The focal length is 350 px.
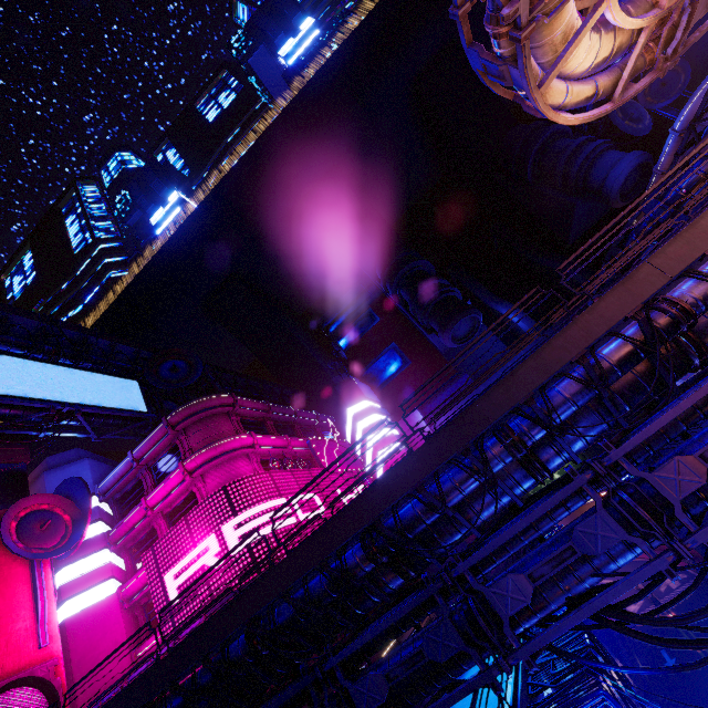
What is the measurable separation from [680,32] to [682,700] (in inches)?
1536

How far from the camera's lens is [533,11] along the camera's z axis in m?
7.23

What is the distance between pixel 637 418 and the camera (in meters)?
9.98

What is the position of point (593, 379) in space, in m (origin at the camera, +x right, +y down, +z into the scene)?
(5.75, 0.62, 8.50)

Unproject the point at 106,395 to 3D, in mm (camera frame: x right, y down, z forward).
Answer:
(-21662, 3635, 31016)

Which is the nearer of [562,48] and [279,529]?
[562,48]

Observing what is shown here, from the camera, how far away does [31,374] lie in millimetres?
26906

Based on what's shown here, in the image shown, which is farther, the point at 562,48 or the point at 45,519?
the point at 45,519

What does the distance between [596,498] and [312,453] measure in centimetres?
3055

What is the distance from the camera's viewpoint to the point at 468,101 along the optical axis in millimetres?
55312

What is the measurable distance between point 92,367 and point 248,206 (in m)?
35.7

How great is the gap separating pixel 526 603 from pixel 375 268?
5582 centimetres

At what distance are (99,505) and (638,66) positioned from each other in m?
44.7

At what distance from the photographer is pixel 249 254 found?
200 ft

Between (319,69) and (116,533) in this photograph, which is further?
(319,69)

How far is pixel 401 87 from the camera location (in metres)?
54.5

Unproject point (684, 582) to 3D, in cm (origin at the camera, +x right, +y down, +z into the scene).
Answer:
(3428, 2372, 3675)

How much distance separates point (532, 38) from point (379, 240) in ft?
173

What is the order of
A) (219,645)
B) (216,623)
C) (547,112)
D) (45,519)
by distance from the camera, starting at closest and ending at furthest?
(547,112) < (216,623) < (219,645) < (45,519)

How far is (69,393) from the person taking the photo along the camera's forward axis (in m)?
28.3

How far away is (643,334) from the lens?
832 centimetres

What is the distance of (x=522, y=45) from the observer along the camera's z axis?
7625mm

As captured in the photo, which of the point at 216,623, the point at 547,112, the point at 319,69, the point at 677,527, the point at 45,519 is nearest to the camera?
the point at 677,527
